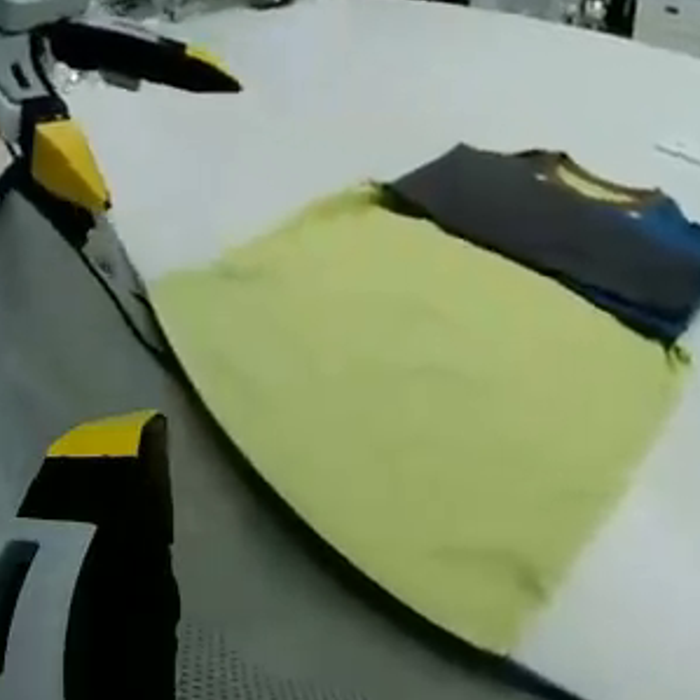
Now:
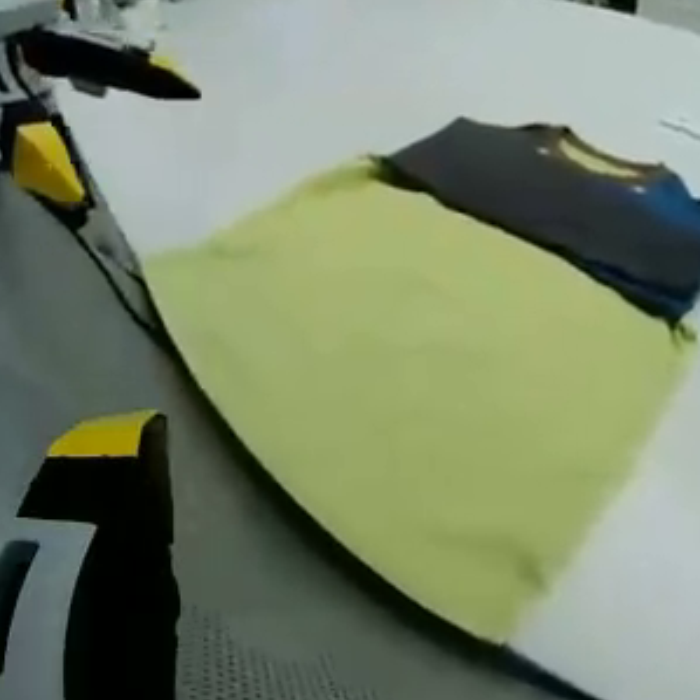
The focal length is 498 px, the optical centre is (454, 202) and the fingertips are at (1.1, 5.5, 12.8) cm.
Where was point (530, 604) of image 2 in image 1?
[531, 615]
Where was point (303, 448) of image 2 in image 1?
[305, 463]
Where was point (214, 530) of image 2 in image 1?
[214, 539]
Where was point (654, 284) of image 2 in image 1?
[648, 307]
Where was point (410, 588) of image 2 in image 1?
[412, 600]
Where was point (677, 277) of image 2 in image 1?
[671, 300]
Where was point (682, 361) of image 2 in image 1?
[676, 383]
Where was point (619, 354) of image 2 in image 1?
[614, 377]
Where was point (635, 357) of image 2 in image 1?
[630, 379]
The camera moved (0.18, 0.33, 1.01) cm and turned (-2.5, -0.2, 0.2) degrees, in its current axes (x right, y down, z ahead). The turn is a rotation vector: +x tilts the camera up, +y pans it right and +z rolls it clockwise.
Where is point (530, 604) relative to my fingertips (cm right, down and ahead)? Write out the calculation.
Match in image 1: (531, 615)
Lens distortion: too large to triangulate
Depth by eye ~ 17.2 cm
Right of the camera ~ 3.5 cm
Down from the camera ~ 18.7 cm
Offset = (right, down, depth) - fingertips = (3.5, 18.7, 17.2) - (1.1, 5.5, 12.8) = (2.4, 13.2, 4.4) cm
Between the fingers? no
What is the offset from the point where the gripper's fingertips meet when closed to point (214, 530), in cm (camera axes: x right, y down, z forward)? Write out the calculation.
Match in image 1: (214, 539)
Lens distortion: too large to triangulate
Depth by eye ~ 19.6 cm
Right of the camera ~ -12.6 cm
Down from the camera ~ 17.2 cm
Offset = (right, down, depth) - fingertips = (-12.6, 17.2, 19.6) - (1.1, 5.5, 12.8) = (-13.7, 11.7, 6.8) cm
Between the fingers? no
